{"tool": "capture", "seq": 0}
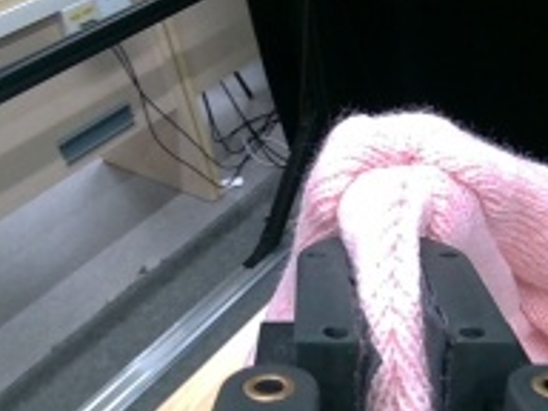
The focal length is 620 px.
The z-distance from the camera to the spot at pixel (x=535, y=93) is 1.5 metres.
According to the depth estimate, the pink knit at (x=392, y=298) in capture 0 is 0.1 metres from the camera.
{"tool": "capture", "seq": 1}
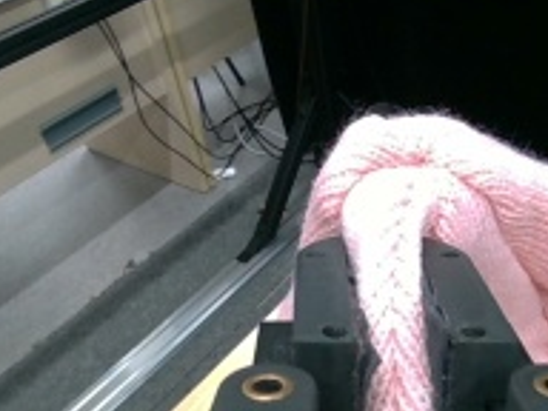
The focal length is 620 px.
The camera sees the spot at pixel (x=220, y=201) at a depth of 1.7 metres.
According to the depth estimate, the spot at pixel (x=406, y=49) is 1.6 metres from the camera.
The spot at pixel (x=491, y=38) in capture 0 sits 1.5 metres from the camera.
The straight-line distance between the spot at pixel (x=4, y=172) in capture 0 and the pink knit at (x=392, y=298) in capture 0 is 1.4 metres.
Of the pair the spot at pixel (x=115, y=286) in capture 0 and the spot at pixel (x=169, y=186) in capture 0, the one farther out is the spot at pixel (x=169, y=186) in capture 0.
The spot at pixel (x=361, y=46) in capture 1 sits 1.6 metres from the camera.
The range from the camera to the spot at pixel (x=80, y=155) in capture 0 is 1.5 metres.
